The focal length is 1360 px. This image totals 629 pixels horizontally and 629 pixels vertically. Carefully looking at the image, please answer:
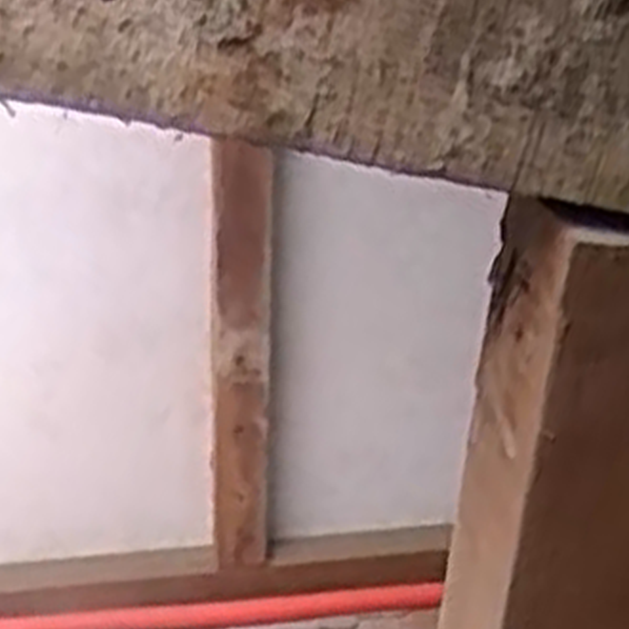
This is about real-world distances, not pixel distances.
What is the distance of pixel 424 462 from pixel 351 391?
0.307 feet

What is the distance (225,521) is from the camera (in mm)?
1251

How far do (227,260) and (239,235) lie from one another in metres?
0.02

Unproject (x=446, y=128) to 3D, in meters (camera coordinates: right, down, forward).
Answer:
(0.027, -0.037, 0.279)

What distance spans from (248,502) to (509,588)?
0.91m

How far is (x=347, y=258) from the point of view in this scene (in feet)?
3.74

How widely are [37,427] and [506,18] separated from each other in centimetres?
98.5

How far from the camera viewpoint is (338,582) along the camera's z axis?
50.03 inches

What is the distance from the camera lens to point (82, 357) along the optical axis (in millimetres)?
1202

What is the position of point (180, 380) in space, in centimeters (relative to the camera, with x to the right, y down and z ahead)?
(-11.8, 5.8, 119.6)

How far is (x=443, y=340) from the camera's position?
3.710ft

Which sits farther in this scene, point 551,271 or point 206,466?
point 206,466

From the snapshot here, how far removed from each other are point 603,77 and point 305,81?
6.0 cm

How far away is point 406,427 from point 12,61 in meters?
1.01

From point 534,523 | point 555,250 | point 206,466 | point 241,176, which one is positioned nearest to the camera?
point 555,250

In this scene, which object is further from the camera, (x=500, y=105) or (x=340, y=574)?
(x=340, y=574)

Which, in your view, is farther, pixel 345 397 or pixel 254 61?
pixel 345 397

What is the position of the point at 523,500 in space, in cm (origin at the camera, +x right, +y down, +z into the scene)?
(5.0, 4.5, 32.8)

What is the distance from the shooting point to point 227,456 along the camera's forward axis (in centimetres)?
121.3

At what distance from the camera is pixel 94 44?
0.852 feet

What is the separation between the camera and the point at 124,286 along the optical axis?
116.8 centimetres

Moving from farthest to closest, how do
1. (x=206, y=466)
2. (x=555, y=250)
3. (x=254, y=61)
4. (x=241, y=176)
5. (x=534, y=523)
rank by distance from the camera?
(x=206, y=466)
(x=241, y=176)
(x=534, y=523)
(x=555, y=250)
(x=254, y=61)

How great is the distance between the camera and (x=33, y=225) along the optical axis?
109.4 cm
